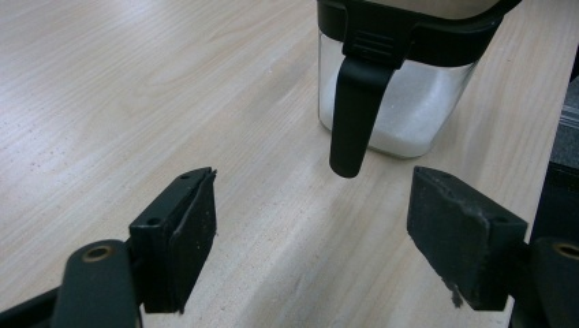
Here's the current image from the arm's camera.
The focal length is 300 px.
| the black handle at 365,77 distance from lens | 11.2 centimeters |
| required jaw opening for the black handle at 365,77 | 1.6 centimeters |
